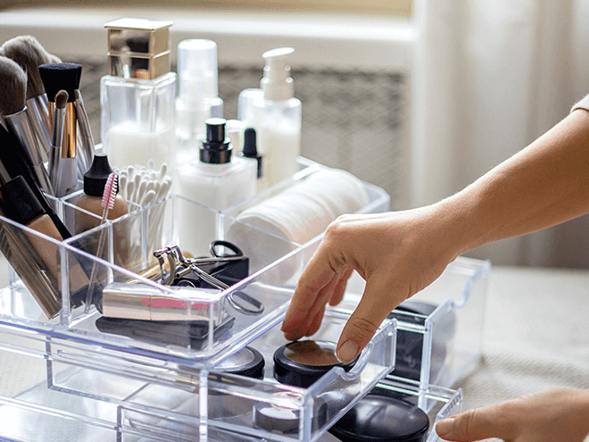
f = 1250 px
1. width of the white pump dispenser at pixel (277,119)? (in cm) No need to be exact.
Approximately 4 cm
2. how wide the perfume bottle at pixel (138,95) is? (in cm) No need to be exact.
Approximately 5 cm
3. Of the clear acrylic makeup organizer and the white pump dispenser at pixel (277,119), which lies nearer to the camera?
The clear acrylic makeup organizer
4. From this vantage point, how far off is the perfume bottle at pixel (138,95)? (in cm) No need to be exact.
Approximately 88 cm
